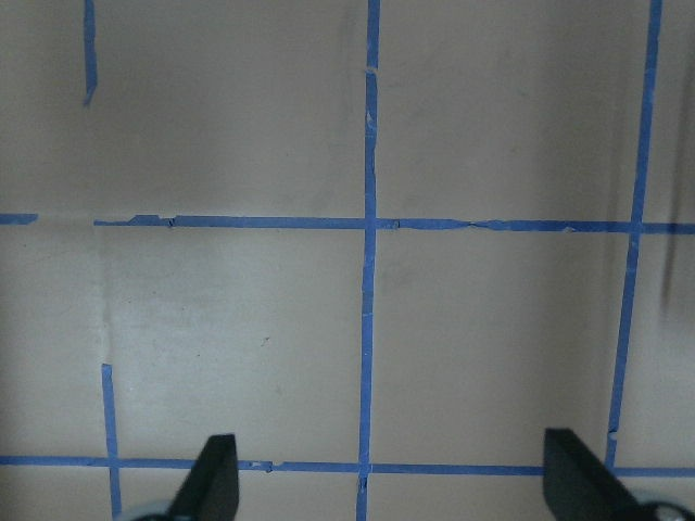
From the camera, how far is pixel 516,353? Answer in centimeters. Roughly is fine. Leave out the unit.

47

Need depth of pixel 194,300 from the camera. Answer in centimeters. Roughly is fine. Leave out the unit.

47

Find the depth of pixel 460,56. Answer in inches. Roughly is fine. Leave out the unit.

17

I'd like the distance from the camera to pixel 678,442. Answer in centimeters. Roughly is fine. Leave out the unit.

48

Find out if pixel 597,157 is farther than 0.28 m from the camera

Yes.

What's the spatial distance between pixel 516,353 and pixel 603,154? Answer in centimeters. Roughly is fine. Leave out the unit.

19

